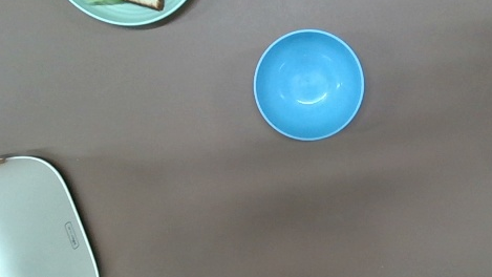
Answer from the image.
For the blue bowl at [307, 81], the width is 0.136 metres.
The scene depth at the toaster is 0.472 metres.
The blue bowl at [307, 81] lies at roughly 0.538 metres from the camera.
